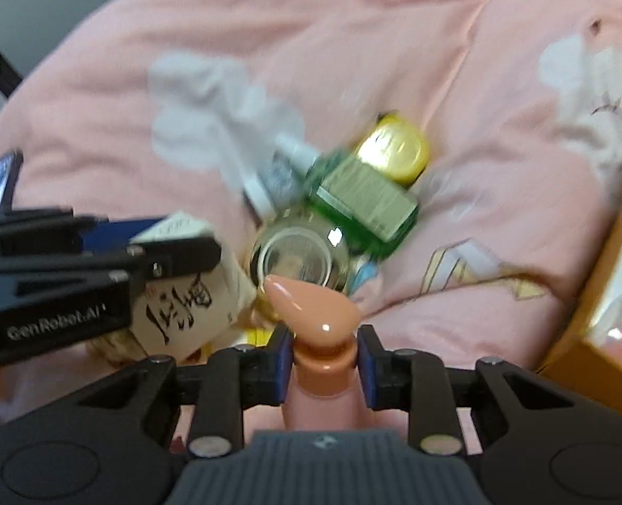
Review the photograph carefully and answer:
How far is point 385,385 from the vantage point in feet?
0.309

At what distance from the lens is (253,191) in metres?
0.272

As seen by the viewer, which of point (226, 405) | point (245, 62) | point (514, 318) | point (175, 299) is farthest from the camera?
point (245, 62)

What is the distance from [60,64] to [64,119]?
0.210ft

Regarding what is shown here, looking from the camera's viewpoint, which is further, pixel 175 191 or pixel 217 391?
pixel 175 191

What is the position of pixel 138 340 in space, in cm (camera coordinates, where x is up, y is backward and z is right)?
(-3.9, -16.2, -7.7)

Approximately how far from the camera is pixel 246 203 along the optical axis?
28.7 centimetres

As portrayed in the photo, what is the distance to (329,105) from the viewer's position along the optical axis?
0.296 metres

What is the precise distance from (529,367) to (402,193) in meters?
0.144

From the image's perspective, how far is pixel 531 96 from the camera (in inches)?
9.64

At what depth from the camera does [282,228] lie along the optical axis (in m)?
0.266

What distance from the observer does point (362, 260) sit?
27.7 cm

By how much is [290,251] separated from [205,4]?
23.7 cm

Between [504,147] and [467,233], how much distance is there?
70 millimetres

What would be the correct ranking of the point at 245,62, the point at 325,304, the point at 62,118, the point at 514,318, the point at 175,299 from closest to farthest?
1. the point at 325,304
2. the point at 175,299
3. the point at 514,318
4. the point at 62,118
5. the point at 245,62

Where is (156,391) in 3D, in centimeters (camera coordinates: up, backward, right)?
(-2.9, -7.3, -3.2)

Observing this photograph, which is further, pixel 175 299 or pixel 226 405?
pixel 175 299

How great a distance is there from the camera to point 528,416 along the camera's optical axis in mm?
61

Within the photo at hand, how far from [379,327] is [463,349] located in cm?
5.3

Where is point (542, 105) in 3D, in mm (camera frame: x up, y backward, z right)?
(106, -237, 168)

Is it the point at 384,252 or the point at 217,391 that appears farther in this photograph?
the point at 384,252

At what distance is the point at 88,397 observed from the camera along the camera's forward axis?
67 millimetres
